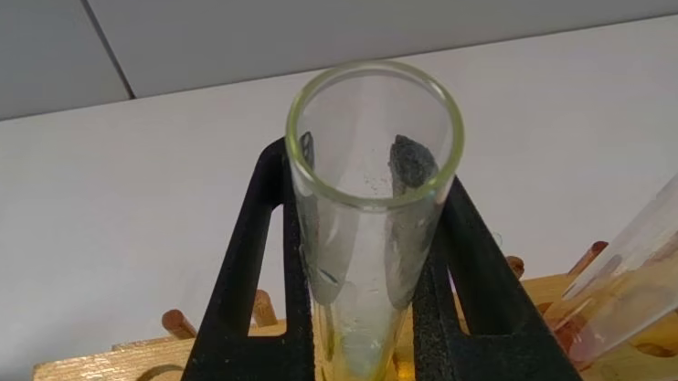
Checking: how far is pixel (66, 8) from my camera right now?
29.4cm

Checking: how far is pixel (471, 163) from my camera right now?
33.1cm

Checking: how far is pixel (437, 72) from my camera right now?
36.5cm

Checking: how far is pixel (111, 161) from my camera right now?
34.1cm

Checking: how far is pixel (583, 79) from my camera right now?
35.8cm

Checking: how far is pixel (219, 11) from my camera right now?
31.3cm

